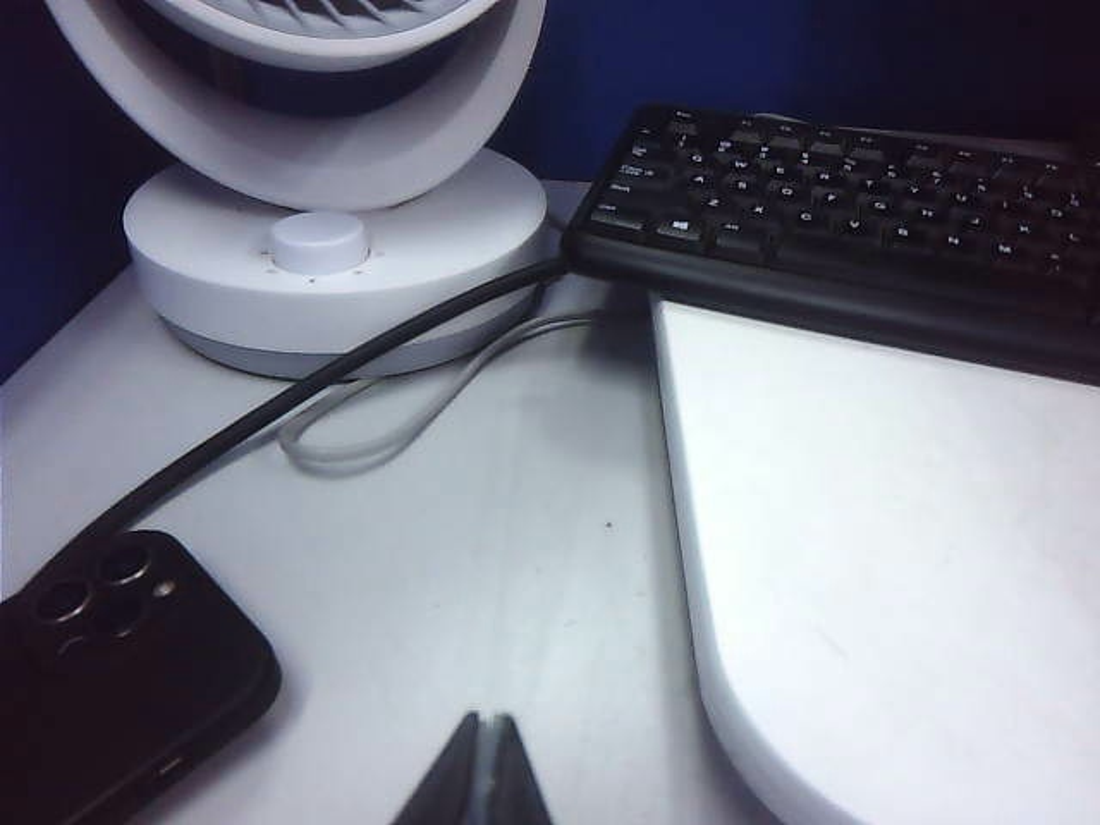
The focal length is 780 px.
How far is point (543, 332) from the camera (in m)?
0.394
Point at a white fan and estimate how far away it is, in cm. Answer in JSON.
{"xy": [336, 260], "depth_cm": 33.3}
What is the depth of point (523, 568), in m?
0.268
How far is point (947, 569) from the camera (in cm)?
20.2
